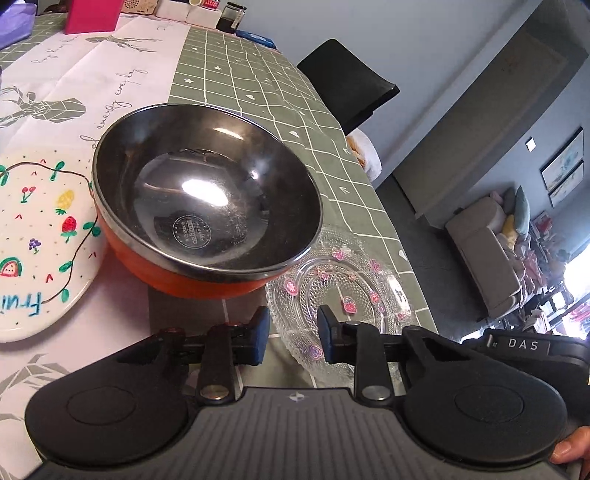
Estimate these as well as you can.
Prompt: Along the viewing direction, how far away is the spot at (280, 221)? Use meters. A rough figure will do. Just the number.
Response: 0.16

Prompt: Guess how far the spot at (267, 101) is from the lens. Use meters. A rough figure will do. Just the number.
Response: 0.39

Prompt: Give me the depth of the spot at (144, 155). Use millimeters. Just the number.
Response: 139

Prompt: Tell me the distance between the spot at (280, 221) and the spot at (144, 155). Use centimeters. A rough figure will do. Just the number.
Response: 9

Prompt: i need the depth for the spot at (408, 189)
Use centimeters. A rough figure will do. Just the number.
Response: 244

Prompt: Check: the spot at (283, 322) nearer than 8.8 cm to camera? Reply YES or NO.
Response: NO.

